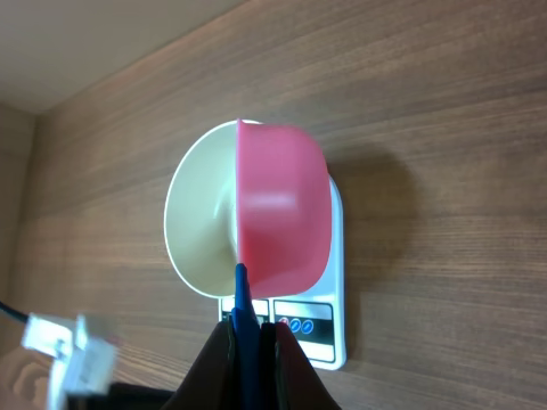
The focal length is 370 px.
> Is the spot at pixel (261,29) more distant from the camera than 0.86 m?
nope
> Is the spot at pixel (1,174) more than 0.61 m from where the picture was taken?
yep
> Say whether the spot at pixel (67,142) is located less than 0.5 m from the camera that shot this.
nope
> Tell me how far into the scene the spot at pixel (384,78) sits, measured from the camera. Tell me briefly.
I'd say 0.386 m.
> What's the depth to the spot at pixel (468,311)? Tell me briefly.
0.307 m or so.
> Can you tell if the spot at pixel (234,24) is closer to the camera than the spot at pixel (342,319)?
nope
